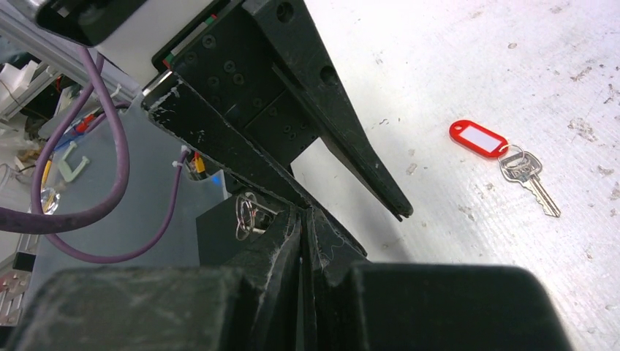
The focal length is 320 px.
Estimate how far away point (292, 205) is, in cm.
15.6
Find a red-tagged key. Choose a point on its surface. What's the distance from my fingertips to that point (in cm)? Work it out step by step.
Where the fingertips would meet: at (301, 214), depth ≈ 14.9 cm
Red-tagged key: at (470, 134), depth ≈ 26.5 cm
Forward = object depth − fingertip depth = 26.5 − 14.9 = 11.6 cm
Right of the fingertips ≈ 13.9 cm
Down from the fingertips ≈ -5.2 cm
Total distance = √(forward² + right² + down²) = √(11.6² + 13.9² + (-5.2)²) = 18.8 cm
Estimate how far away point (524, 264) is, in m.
0.210
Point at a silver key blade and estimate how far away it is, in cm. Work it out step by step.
Position in the image: (532, 184)
Opposite edges: (529, 180), (558, 216)
Span in the image = √((558 − 529)² + (216 − 180)²) = 46 px
Actual span ≈ 3.1 cm
Distance = focal length × actual span ÷ span in the image = 320 × 3.1 ÷ 46 = 21.6 cm
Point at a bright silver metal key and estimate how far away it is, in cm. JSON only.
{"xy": [522, 166], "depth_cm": 23.6}
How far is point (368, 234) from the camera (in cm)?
27.4
